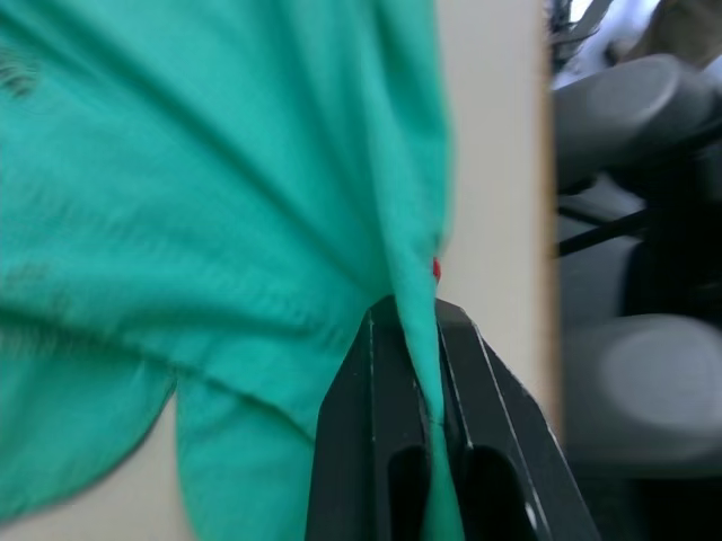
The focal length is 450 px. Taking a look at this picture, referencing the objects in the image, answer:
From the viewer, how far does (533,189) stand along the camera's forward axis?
0.14 m

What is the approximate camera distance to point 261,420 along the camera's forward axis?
0.09 m

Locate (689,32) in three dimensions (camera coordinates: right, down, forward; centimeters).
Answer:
(68.3, -49.2, 90.9)

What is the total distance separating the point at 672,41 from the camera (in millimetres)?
936

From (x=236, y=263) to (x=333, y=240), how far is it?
2.2cm

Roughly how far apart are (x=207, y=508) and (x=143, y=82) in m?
0.10

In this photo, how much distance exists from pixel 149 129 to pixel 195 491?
0.09 metres

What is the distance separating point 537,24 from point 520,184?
90 millimetres

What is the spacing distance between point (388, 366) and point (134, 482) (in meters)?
0.06

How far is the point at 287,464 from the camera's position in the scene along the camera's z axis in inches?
3.43

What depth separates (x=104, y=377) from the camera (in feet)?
0.30

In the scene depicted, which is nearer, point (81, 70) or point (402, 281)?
point (402, 281)

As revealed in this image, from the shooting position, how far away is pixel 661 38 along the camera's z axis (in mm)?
951

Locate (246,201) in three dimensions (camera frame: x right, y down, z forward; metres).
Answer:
(-0.027, -0.016, 0.106)

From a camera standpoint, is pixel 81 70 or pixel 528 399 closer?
pixel 528 399

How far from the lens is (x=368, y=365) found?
67 millimetres

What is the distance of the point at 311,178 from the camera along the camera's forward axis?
0.353ft

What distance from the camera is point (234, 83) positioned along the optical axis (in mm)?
118

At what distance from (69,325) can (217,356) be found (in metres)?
0.03

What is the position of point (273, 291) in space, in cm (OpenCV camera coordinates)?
(-1.9, 0.5, 9.8)
